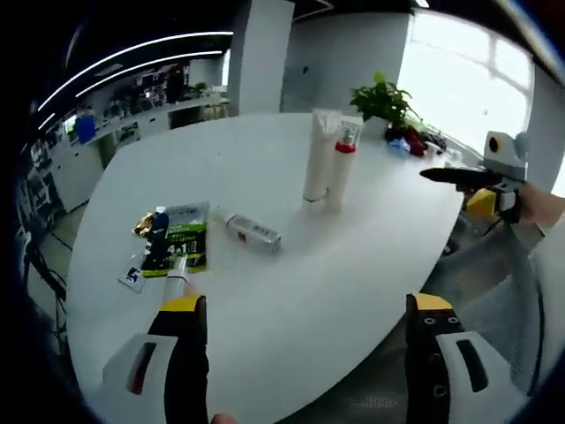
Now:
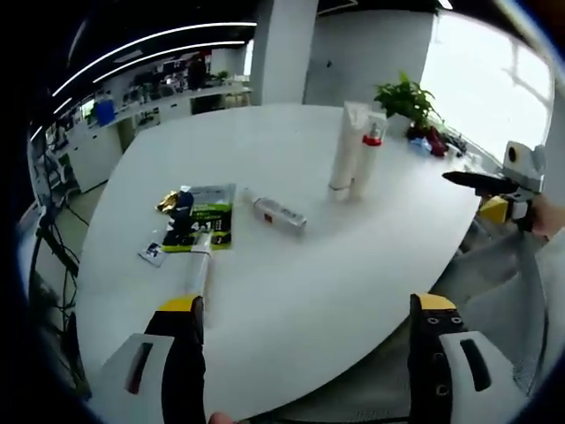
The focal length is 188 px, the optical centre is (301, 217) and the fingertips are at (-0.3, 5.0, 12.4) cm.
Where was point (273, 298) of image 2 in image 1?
[251, 319]
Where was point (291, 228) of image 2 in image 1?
[265, 246]
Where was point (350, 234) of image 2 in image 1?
[327, 246]
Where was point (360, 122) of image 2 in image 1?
[331, 128]
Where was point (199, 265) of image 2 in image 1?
[175, 290]
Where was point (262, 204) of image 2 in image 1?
[235, 223]
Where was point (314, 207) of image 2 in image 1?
[290, 220]
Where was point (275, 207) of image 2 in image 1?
[248, 225]
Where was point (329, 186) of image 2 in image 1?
[304, 198]
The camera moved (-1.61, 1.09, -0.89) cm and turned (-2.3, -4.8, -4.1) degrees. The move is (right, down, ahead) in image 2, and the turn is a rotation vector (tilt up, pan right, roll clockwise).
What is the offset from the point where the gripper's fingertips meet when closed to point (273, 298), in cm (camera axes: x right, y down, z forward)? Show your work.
Match in image 1: (251, 319)
Lens distortion: too large to triangulate
Estimated depth ≈ 20.7 cm
Right of the camera ≈ -3.3 cm
Down from the camera ≈ 9.6 cm
From the fingertips = (right, down, depth) - fingertips = (-3.3, 9.6, 20.7) - (-0.3, 5.0, 12.4) = (-3.0, 4.6, 8.3) cm
Would the fingertips close on that exact spot? no
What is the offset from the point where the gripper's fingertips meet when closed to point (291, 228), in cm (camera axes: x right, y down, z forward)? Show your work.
Match in image 1: (265, 246)
Lens distortion: too large to triangulate
Estimated depth ≈ 27.1 cm
Right of the camera ≈ -1.3 cm
Down from the camera ≈ 1.5 cm
From the fingertips = (right, down, depth) - fingertips = (-1.3, 1.5, 27.1) - (-0.3, 5.0, 12.4) = (-1.0, -3.5, 14.7) cm
Would the fingertips close on that exact spot? no
